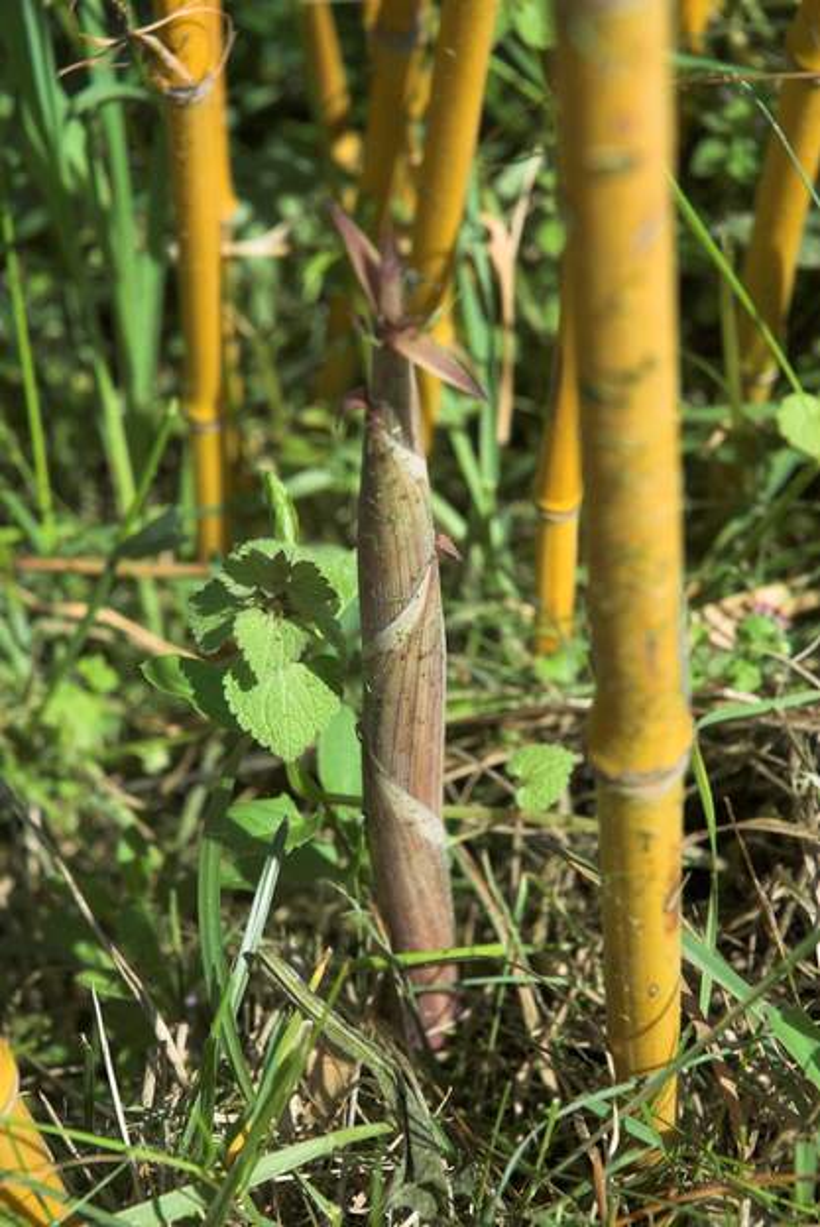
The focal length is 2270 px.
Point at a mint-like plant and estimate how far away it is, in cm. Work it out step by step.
Location: (268, 643)
Endpoints: (234, 732), (301, 547)
Apparent size = √((301 − 234)² + (732 − 547)²) = 197 px
Real size ≈ 7.0 cm
Depth = focal length × real size ÷ apparent size = 2270 × 7.0 ÷ 197 = 80.7 cm
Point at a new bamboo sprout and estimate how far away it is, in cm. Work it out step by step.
Location: (402, 643)
Endpoints: (384, 248), (437, 1045)
Apparent size = √((437 − 384)² + (1045 − 248)²) = 799 px
Real size ≈ 27.7 cm
Depth = focal length × real size ÷ apparent size = 2270 × 27.7 ÷ 799 = 78.7 cm
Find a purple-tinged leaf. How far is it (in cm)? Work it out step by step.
Location: (360, 256)
Endpoints: (337, 205), (378, 309)
Apparent size = √((378 − 337)² + (309 − 205)²) = 112 px
Real size ≈ 3.3 cm
Depth = focal length × real size ÷ apparent size = 2270 × 3.3 ÷ 112 = 66.9 cm
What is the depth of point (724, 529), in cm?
110.7
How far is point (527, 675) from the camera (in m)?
1.082
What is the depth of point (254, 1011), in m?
0.949
